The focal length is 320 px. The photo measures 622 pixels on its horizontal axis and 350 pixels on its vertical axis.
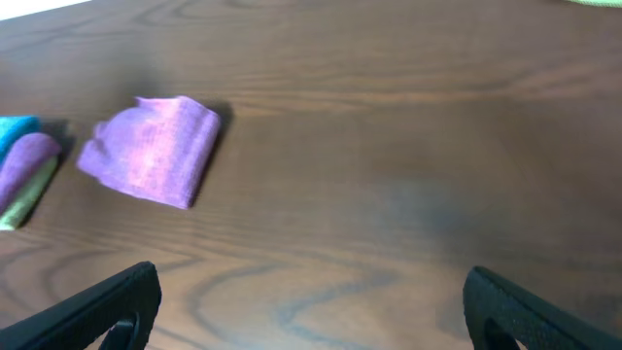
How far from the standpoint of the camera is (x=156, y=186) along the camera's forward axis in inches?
13.65

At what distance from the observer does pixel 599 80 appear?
0.301m

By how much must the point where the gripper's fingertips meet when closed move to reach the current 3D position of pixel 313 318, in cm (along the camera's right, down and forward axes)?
(0.5, 9.2, 18.0)

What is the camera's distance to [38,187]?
434mm

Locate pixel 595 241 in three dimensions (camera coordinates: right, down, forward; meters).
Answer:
(0.224, 0.053, 0.244)

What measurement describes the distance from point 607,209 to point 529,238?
0.064 m

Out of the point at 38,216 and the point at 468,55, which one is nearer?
the point at 468,55

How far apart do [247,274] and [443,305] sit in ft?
0.584

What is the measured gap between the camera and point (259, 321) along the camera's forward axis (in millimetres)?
285

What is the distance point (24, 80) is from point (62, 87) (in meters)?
0.127

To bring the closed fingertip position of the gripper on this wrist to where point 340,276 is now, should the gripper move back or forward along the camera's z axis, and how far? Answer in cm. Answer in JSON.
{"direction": "forward", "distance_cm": 18.9}

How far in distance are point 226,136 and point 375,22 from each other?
247mm

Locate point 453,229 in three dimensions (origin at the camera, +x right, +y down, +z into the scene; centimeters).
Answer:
(12.8, 4.9, 27.6)

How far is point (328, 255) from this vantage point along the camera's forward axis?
29.6 centimetres

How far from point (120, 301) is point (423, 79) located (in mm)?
359

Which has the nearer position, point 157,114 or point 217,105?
point 157,114

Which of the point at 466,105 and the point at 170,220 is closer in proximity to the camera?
the point at 466,105

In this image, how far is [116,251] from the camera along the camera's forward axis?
0.364 m

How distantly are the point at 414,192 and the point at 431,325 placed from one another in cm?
11.5

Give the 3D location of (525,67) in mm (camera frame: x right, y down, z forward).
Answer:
(228, -111, 328)

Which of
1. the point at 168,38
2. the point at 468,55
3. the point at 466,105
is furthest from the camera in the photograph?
the point at 168,38

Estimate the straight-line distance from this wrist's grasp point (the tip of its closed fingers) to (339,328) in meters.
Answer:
0.197

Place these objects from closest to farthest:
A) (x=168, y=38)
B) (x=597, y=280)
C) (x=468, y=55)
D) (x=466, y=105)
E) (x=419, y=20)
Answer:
(x=597, y=280) < (x=466, y=105) < (x=468, y=55) < (x=419, y=20) < (x=168, y=38)

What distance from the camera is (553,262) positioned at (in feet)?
0.804

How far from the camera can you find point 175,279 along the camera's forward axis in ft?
1.074

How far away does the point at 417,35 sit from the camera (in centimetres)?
38.8

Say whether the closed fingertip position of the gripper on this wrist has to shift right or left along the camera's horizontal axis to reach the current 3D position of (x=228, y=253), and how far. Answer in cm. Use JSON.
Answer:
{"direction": "left", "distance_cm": 8.1}
